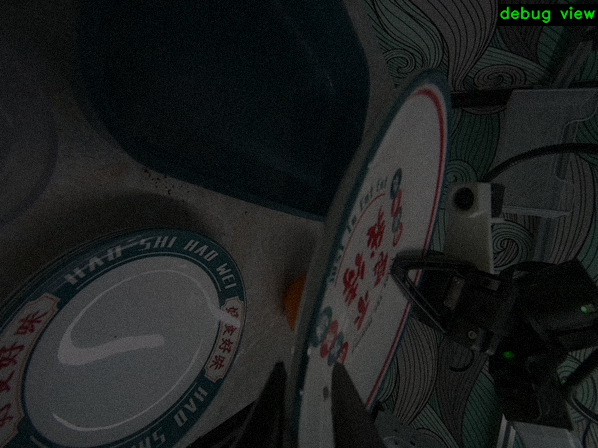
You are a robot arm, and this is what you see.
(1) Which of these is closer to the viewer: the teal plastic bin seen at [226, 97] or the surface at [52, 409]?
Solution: surface at [52, 409]
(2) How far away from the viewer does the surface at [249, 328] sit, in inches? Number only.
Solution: 14.2
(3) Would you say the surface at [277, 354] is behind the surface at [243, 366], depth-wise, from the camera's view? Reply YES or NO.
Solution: YES
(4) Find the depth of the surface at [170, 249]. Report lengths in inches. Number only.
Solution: 8.7
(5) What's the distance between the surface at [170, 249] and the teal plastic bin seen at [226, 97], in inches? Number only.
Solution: 6.2
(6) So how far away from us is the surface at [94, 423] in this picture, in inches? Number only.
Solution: 7.9
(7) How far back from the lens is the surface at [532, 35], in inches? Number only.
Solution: 20.2
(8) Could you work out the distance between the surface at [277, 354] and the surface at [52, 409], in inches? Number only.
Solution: 11.6
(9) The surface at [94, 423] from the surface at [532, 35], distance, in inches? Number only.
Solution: 34.7
